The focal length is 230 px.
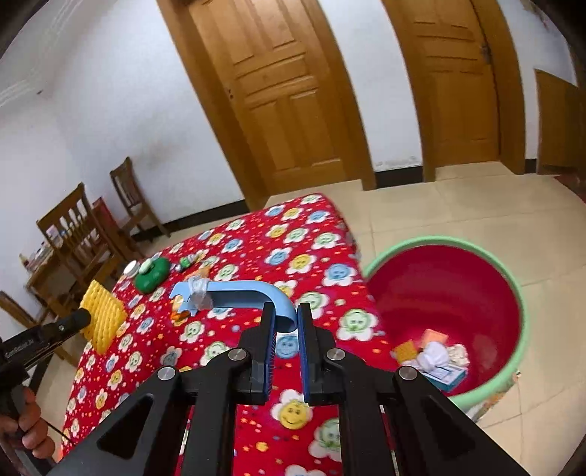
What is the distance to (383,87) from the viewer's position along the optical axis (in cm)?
108.2

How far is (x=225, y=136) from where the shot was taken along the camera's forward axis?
4.869 ft

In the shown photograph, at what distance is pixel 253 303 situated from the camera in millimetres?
134

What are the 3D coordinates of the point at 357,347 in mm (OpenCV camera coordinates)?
(59, 99, 189)

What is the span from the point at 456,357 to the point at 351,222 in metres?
1.064

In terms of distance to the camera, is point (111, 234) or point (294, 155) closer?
point (111, 234)

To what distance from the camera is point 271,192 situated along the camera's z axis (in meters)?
1.933

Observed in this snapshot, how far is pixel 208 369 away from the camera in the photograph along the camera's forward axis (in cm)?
6.6

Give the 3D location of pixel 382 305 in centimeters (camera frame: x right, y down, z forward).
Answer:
(14.4, 10.7, 34.2)

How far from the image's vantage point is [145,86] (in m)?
1.241

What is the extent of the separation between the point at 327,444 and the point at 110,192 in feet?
9.154

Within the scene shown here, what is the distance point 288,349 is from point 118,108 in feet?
7.443

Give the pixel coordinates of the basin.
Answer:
(515, 293)

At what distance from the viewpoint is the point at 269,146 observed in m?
1.687

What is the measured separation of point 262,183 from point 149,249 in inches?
52.11

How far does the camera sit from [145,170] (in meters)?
1.726

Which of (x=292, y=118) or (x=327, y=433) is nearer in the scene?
(x=327, y=433)
